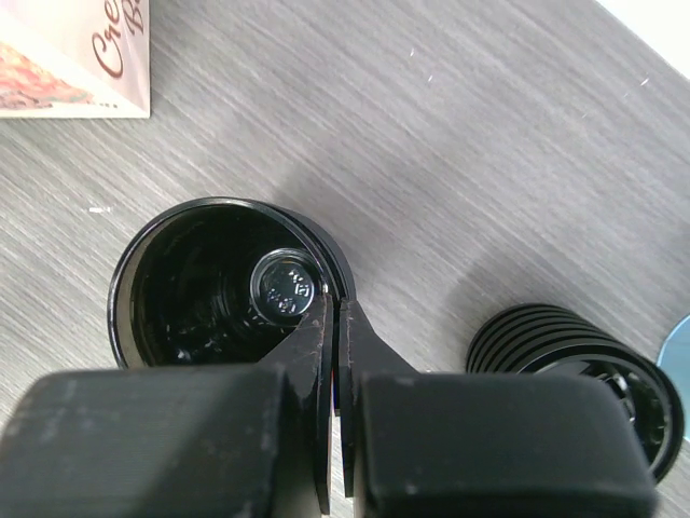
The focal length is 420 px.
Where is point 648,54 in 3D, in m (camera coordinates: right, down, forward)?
(0.206, -0.139, 0.285)

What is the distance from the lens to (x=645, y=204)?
28.7 centimetres

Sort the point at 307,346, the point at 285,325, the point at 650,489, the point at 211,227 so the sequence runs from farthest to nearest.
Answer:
the point at 285,325 → the point at 211,227 → the point at 307,346 → the point at 650,489

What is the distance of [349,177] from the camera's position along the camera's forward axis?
0.944ft

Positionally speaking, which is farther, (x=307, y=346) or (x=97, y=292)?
(x=97, y=292)

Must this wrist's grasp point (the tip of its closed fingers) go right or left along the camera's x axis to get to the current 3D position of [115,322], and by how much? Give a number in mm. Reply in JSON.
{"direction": "left", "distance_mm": 83}

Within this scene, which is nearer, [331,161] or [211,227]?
[211,227]

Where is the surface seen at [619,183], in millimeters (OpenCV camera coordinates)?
(187, -51, 287)

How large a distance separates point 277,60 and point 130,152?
11.9 centimetres

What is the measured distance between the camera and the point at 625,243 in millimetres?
288

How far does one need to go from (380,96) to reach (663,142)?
197 millimetres

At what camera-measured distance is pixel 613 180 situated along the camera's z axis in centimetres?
28.7

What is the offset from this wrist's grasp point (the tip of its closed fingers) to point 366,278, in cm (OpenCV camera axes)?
(1.6, -0.4, 14.0)

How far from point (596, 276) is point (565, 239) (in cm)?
3.4

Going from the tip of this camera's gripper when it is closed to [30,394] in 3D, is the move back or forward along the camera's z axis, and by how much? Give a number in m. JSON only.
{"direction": "back", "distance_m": 0.116}

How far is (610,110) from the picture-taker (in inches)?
11.25

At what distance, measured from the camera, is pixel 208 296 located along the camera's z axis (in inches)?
8.00

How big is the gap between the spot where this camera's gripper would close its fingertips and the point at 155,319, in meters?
0.08

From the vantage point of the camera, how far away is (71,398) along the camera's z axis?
33mm

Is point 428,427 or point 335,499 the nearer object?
point 428,427

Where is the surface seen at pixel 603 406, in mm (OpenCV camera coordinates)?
(20, 11, 32)

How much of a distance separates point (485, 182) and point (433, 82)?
0.08m

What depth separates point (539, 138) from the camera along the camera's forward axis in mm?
286

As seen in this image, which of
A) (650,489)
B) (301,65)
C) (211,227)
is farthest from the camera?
(301,65)

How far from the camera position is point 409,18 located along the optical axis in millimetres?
285

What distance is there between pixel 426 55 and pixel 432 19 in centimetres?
2.5

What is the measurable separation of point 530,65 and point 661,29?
93 millimetres
